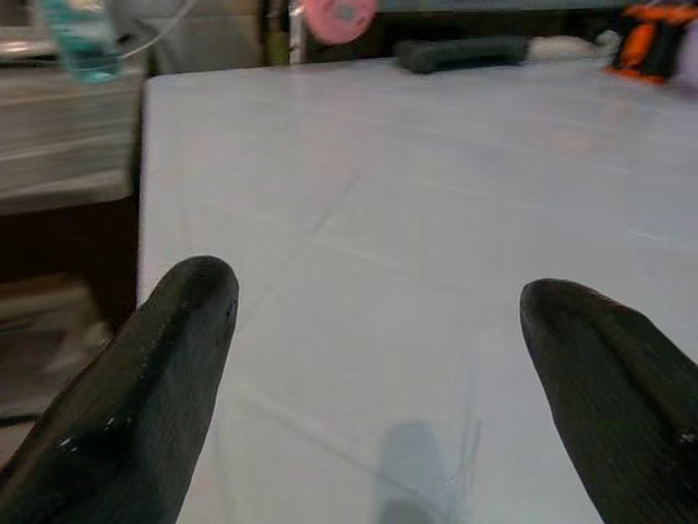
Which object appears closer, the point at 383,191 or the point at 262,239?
the point at 262,239

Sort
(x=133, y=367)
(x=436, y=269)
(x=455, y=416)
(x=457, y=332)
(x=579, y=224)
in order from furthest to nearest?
(x=579, y=224) > (x=436, y=269) > (x=457, y=332) > (x=455, y=416) > (x=133, y=367)

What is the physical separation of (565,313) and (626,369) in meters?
0.019

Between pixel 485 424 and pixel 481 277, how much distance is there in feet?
0.299

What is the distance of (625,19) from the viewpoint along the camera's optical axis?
1.985ft

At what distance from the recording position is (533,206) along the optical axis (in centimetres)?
30.1

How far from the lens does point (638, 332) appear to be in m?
0.071

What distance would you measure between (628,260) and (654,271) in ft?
0.046

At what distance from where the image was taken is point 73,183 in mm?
320

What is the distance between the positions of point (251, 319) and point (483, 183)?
0.207 meters

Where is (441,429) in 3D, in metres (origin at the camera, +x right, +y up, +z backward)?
(0.033, -0.062, -0.163)

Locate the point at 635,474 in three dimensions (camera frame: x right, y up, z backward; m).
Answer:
(0.042, -0.032, -0.065)

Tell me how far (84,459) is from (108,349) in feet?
0.060

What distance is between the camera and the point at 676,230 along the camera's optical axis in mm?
281

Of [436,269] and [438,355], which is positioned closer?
[438,355]

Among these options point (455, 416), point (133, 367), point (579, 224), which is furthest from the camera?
point (579, 224)

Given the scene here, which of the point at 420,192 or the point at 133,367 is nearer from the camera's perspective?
the point at 133,367

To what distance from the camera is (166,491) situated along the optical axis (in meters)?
0.065

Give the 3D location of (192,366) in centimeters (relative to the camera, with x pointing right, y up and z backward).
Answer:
(-2.7, -1.7, -7.3)

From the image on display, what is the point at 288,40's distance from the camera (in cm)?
65.2

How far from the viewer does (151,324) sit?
0.070 m

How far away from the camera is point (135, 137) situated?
1.306 feet

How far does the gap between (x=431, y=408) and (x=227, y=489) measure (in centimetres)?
7.8
